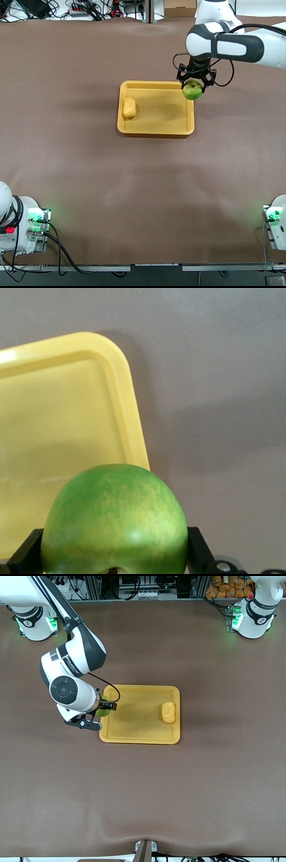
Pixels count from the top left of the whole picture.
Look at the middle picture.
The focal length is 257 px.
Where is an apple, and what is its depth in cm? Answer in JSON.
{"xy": [113, 527], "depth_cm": 11.4}
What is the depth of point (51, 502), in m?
0.31
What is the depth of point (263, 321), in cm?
22.6
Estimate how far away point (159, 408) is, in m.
0.26
